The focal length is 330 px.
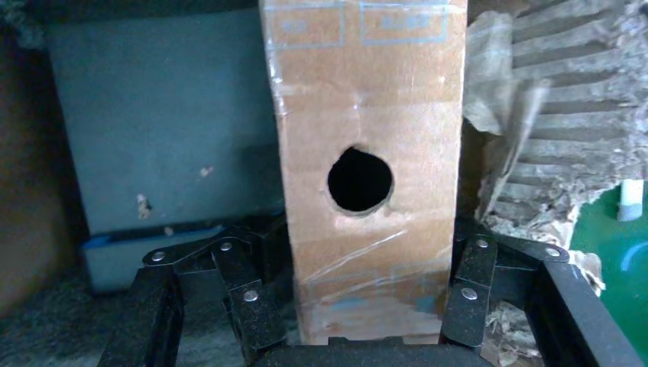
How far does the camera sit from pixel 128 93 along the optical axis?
0.293 metres

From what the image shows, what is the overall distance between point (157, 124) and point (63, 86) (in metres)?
0.081

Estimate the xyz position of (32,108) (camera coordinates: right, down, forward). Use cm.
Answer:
(-24.2, -6.5, 27.2)

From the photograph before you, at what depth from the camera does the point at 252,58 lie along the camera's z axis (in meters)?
0.300

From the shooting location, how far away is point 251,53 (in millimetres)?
298

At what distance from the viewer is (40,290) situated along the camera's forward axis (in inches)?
11.03

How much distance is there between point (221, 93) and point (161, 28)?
7.1cm

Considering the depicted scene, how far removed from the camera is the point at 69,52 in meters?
0.279

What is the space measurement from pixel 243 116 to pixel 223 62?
50mm

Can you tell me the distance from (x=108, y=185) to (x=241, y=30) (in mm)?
187

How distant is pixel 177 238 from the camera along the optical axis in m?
0.307

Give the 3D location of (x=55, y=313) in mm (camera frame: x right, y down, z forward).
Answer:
(-212, 99, 259)

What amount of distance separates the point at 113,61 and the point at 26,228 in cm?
15.7

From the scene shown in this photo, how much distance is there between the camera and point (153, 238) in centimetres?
30.2

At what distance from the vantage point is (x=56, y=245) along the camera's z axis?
0.979 ft

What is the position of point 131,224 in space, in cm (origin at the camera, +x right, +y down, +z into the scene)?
(-18.5, 3.5, 31.6)

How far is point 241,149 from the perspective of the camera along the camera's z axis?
31.7 centimetres

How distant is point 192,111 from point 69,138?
0.369ft
